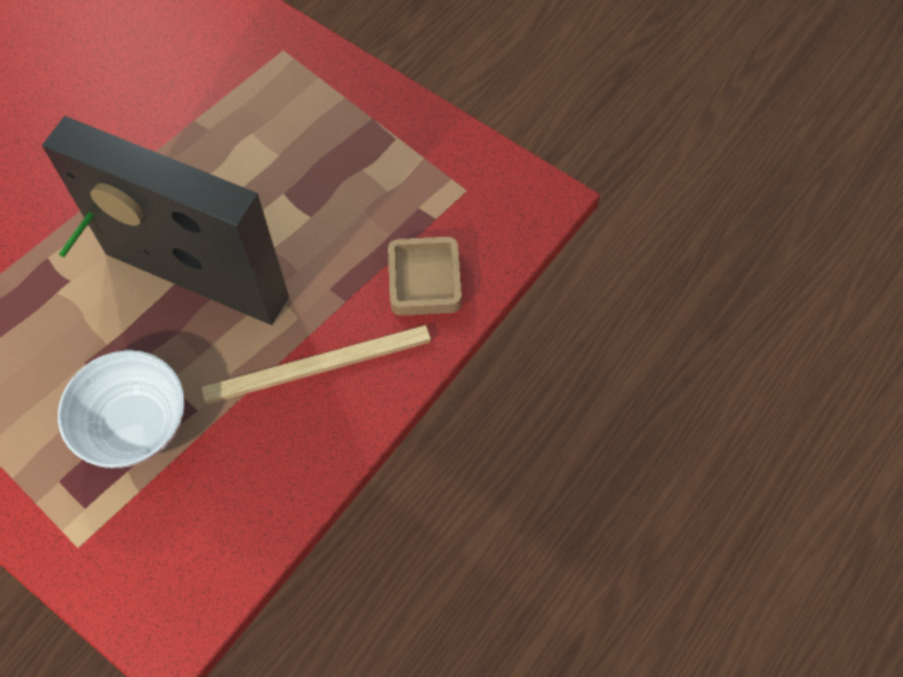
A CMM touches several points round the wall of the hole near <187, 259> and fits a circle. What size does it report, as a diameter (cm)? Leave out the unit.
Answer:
3.6
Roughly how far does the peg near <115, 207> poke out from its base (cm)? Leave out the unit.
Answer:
0.8
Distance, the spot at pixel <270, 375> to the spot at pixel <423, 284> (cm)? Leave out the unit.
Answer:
20.0
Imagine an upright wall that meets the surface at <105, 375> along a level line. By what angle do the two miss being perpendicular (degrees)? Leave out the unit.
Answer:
57
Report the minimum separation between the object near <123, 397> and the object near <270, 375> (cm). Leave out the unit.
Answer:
3.0
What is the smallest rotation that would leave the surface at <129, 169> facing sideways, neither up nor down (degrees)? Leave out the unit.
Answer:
90
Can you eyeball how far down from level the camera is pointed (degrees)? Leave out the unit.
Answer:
64
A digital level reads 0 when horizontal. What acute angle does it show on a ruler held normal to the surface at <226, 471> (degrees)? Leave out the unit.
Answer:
90
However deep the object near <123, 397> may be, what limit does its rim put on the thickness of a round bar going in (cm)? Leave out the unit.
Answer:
12.3
